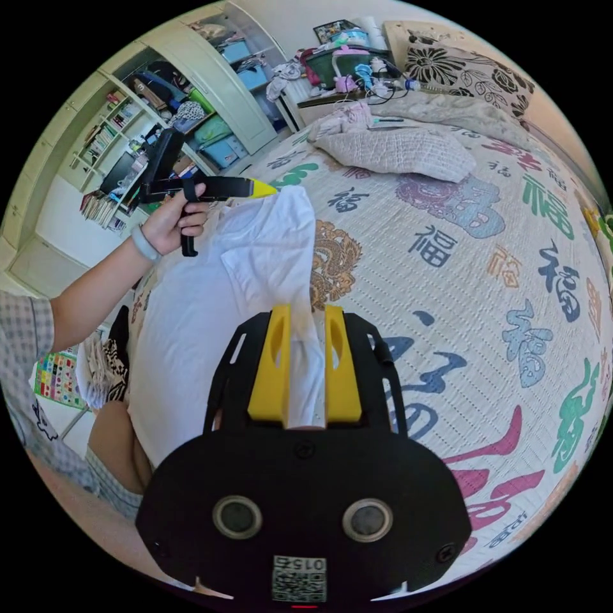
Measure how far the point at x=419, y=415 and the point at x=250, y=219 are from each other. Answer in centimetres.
39.4 centimetres
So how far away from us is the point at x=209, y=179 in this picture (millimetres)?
185 millimetres
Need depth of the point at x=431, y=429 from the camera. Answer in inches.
4.4 inches
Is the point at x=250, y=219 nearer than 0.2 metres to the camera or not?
no
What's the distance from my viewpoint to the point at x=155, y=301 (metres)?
0.401 metres
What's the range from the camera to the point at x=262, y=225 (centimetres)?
29.3 centimetres
